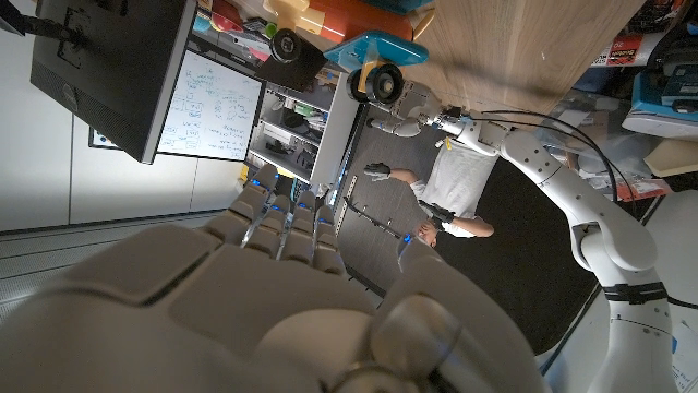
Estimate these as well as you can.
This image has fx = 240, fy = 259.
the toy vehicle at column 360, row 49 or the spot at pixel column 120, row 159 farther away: the spot at pixel column 120, row 159
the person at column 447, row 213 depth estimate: 158 cm
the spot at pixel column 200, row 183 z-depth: 247 cm
